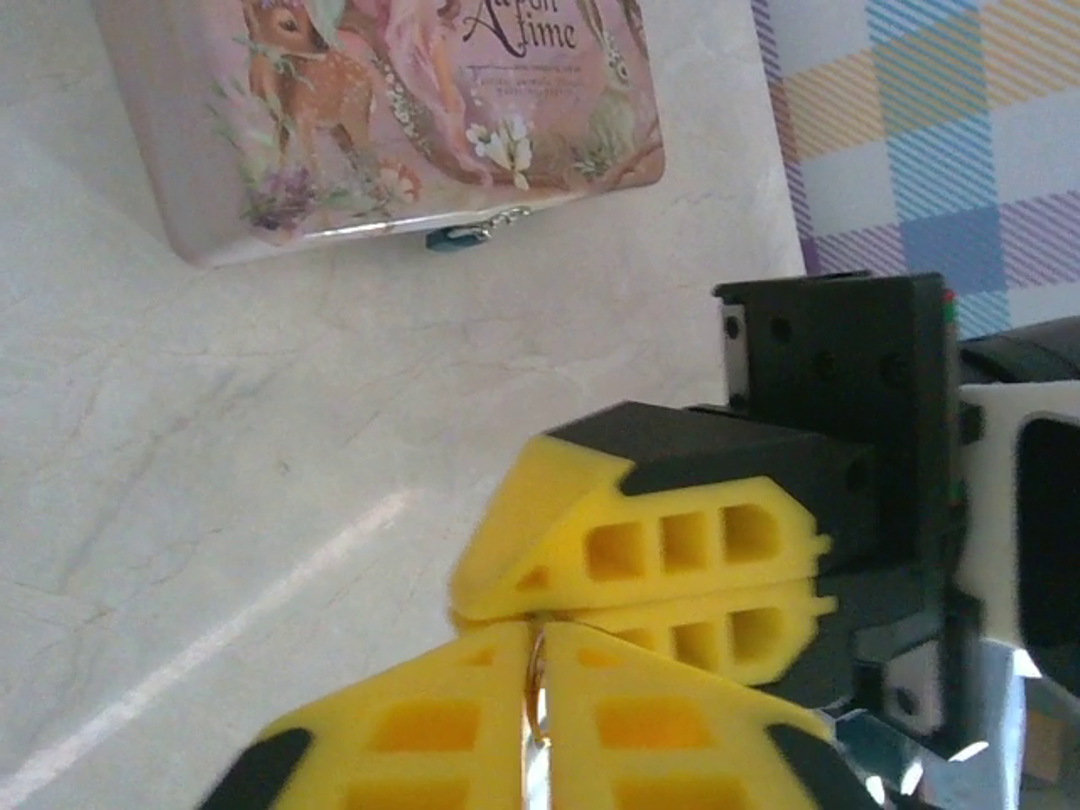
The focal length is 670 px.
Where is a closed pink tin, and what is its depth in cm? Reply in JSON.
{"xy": [388, 102], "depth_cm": 24.3}
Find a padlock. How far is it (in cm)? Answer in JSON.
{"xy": [456, 238], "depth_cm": 32.3}
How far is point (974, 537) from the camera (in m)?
0.125
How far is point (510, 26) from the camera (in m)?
0.286
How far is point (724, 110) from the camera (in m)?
0.584
